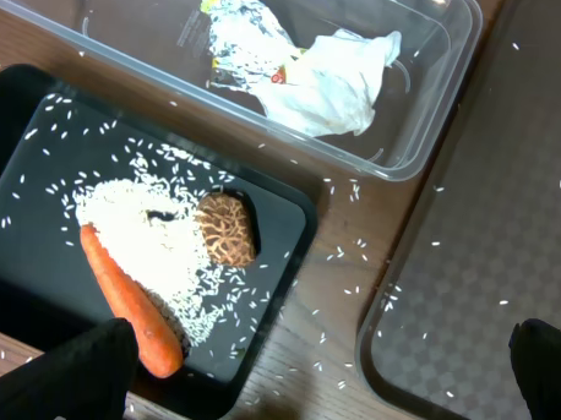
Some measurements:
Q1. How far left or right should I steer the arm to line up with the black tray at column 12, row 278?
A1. 26.3 centimeters left

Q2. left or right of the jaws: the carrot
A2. left

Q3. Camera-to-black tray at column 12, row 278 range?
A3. ~32.9 centimeters

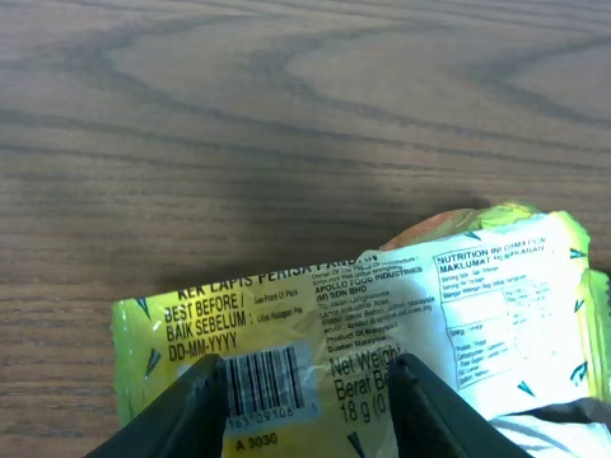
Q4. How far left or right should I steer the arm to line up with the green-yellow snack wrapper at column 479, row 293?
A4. 4.5 centimeters right

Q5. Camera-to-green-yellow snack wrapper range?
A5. ~10.8 centimeters

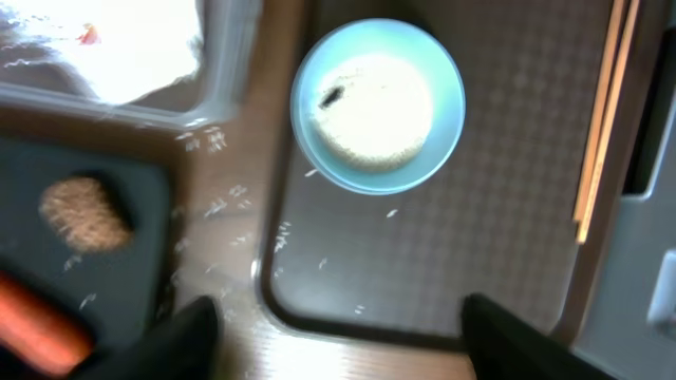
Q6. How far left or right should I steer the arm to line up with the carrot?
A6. 22.6 centimeters left

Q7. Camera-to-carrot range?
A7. ~26.1 centimeters

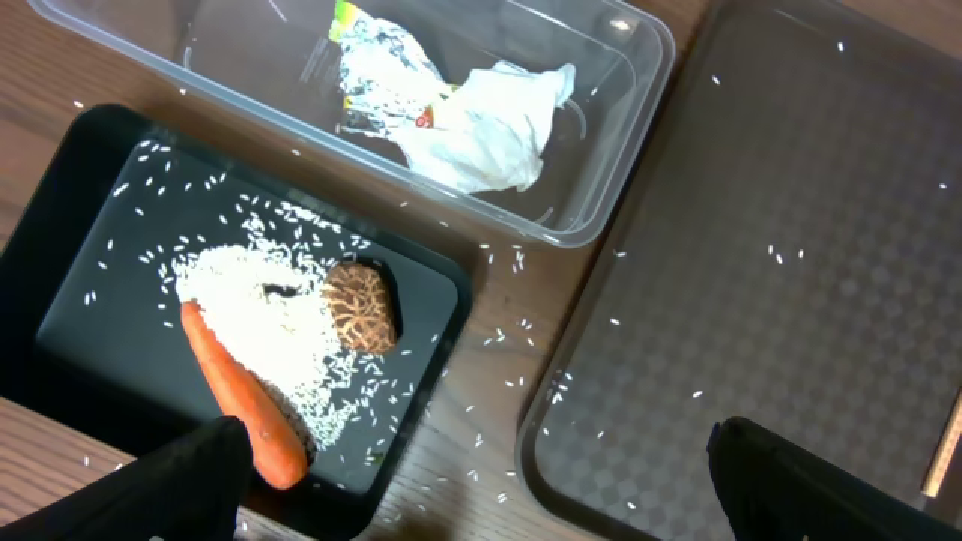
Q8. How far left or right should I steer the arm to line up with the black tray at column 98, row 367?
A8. 26.4 centimeters left

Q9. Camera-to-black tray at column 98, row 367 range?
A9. ~33.0 centimeters

